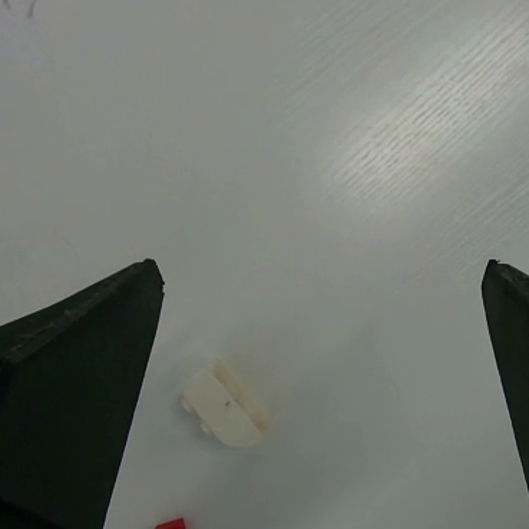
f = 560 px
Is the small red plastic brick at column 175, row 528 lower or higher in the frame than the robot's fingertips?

lower

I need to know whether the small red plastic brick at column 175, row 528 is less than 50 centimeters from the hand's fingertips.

yes

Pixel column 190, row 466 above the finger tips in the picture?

no

